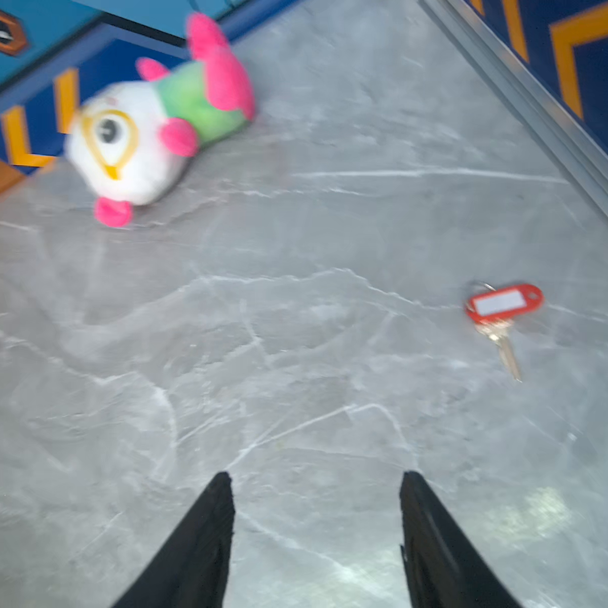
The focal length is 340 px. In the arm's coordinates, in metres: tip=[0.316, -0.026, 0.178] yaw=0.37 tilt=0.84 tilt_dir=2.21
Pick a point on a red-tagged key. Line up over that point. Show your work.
Red-tagged key: at (504, 304)
Where the gripper would land: (379, 446)
Offset right in the picture: about 0.095 m
Offset up in the picture: about 0.089 m
Picture right, in the arm's axes = (cos(yaw), sin(yaw)) = (cos(0.37), sin(0.37)) = (0.932, 0.362)
Picture up, in the arm's axes = (-sin(yaw), cos(yaw)) = (-0.362, 0.932)
Move = offset right * picture right + offset up * picture up = 0.095 * (0.932, 0.362) + 0.089 * (-0.362, 0.932) = (0.056, 0.117) m
New position = tip + move = (0.316, -0.026) + (0.056, 0.117) = (0.372, 0.091) m
Length of the move = sqrt(0.056^2 + 0.117^2) = 0.130 m
Lined up before moving (within 0.02 m)? 0.130 >= 0.02, so no
